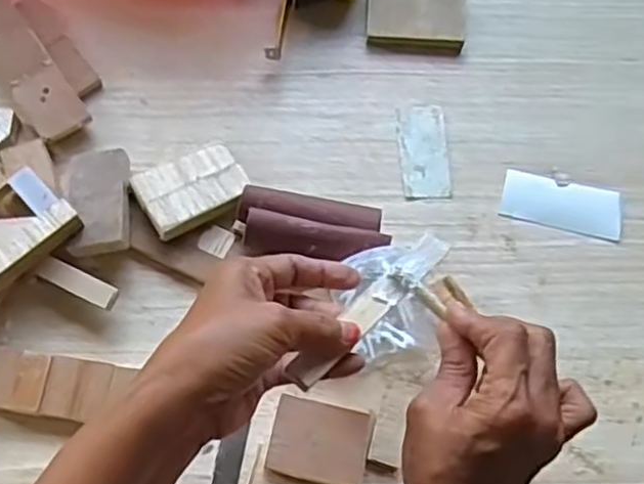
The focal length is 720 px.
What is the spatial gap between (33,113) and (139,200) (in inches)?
4.74

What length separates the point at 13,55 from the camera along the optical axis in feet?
1.862

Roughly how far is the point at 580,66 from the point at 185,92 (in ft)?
1.064

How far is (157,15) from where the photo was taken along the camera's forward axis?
611 millimetres

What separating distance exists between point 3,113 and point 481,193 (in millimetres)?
378

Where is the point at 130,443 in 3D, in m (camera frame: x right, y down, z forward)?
(-0.080, 0.085, 0.295)

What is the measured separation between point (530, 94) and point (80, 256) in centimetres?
37.9

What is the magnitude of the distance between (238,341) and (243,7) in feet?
1.284

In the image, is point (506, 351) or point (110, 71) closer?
point (506, 351)

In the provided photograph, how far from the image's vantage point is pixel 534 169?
0.571m

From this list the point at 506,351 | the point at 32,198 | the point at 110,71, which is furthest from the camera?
the point at 110,71

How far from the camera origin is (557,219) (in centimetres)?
55.7

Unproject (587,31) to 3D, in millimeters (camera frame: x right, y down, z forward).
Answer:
(221, -177, 623)

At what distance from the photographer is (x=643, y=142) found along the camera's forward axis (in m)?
0.579

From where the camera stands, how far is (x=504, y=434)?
1.076ft

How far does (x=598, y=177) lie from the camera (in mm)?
568

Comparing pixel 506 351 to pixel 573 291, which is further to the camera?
pixel 573 291

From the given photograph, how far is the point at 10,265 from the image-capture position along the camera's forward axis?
1.574 feet

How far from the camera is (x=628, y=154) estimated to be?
0.576 metres

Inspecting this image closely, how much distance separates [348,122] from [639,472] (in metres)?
0.326

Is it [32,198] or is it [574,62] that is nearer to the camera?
[32,198]

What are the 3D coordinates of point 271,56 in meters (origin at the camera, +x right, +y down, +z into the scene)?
(-0.041, -0.151, 0.587)

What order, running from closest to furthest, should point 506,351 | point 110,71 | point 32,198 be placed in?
point 506,351
point 32,198
point 110,71
